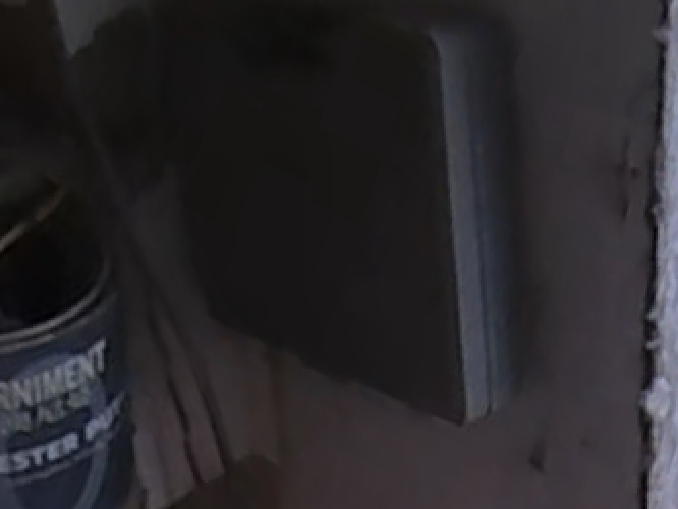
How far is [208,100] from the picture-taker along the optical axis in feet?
2.193

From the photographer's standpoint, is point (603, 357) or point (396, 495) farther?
point (396, 495)

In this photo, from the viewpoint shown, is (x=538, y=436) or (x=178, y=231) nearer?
(x=538, y=436)

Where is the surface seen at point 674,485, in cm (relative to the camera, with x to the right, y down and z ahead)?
(17.4, 12.0, 61.1)

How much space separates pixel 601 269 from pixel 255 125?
20.8cm

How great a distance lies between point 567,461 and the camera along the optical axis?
24.88 inches

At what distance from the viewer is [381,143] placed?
56.0cm

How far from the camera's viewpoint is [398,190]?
56.8 centimetres

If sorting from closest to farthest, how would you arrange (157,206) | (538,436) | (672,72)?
(672,72) → (538,436) → (157,206)

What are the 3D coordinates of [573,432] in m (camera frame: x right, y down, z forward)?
(0.123, 0.093, 0.621)

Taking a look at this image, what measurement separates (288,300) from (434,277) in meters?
0.131

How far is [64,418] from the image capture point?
0.624 meters

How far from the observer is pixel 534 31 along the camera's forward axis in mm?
537

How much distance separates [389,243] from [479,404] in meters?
0.091

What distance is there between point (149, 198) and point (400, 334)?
0.640 feet

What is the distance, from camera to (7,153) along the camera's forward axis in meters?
0.674

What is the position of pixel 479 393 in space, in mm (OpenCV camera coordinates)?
(69, 69, 584)

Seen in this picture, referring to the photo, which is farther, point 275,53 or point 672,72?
point 275,53

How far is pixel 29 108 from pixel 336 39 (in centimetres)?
21.7

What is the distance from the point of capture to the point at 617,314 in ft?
1.859

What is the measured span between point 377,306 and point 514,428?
113mm

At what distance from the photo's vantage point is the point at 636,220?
53.6cm

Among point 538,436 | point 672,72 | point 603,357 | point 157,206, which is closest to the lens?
point 672,72
